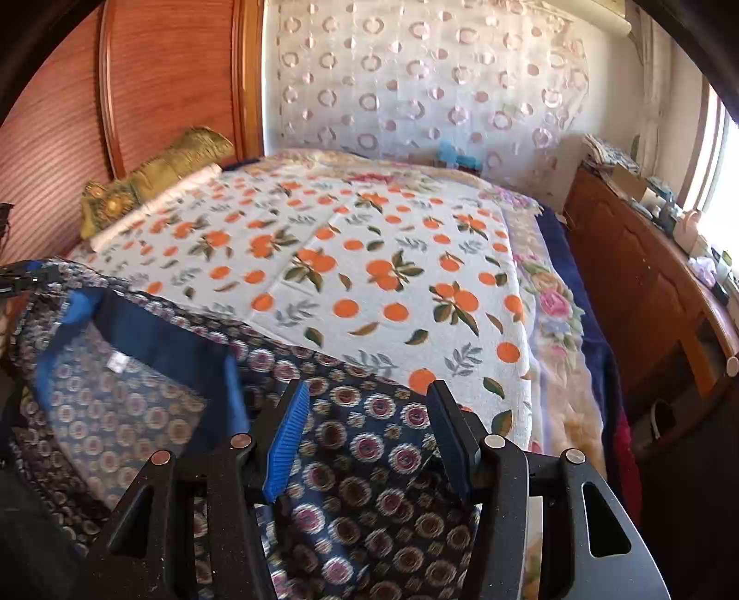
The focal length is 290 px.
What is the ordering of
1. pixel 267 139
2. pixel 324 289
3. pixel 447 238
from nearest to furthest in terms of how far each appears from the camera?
pixel 324 289 → pixel 447 238 → pixel 267 139

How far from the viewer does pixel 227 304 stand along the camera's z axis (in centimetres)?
23.7

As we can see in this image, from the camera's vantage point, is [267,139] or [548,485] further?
[267,139]

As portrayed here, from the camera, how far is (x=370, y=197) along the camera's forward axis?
39.2cm

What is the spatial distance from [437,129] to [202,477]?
209.1 centimetres

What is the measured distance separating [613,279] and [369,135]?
179.4cm

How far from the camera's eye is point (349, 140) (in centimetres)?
183.1

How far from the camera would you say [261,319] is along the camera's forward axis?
228 millimetres

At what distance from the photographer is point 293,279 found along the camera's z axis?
26.3 centimetres

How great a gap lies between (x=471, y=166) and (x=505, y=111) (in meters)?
0.483

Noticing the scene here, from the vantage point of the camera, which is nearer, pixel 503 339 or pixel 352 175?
pixel 503 339

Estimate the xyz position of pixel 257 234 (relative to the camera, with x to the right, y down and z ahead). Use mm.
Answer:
(-133, -93, 316)

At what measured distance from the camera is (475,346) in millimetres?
215

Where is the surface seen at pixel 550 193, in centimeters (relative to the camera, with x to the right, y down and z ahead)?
(126.5, -83.4, 158.3)

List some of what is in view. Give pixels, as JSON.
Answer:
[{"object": "cluttered wooden cabinet", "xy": [647, 286]}]

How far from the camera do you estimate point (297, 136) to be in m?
1.896

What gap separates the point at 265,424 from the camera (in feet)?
0.275

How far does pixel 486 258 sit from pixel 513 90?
1823mm
